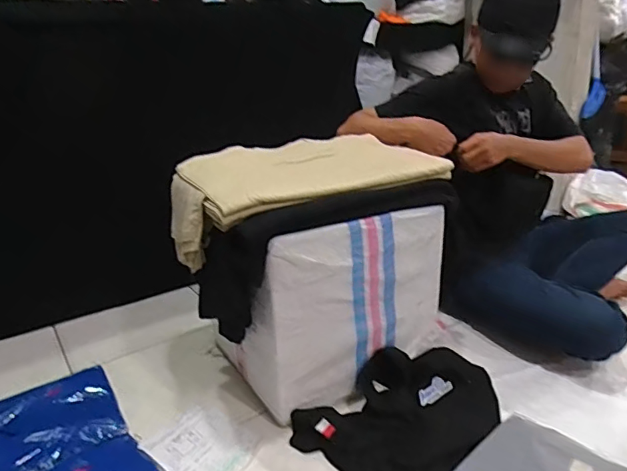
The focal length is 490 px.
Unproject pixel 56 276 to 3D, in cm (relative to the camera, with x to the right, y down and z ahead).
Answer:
(-81.6, 13.0, 156.8)

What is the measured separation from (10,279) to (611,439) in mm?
1509

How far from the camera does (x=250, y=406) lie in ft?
3.37

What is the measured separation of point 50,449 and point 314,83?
1480mm

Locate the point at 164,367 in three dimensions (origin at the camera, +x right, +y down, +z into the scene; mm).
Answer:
(-350, 310, 1165)

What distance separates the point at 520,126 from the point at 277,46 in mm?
1024

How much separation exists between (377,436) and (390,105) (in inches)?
29.60

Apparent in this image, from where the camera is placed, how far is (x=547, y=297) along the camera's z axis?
1127mm

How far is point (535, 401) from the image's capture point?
993 millimetres

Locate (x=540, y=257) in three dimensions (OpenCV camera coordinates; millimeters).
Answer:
(615, 60, 1337)

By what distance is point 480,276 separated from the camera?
1.23m

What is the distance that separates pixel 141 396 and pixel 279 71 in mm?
1357

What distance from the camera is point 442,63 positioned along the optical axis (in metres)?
2.08

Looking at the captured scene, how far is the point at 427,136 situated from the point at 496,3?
30.9 cm

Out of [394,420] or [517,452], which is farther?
[394,420]

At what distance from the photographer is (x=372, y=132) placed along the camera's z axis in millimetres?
1178

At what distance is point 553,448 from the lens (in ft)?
2.68

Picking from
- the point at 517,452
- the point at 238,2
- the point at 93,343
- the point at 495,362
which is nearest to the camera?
the point at 517,452

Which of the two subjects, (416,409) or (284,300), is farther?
(416,409)

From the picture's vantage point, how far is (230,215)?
31.45 inches

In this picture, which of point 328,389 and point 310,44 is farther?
point 310,44

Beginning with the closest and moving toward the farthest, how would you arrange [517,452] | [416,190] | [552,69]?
[517,452] < [416,190] < [552,69]

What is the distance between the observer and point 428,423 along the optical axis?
37.19 inches
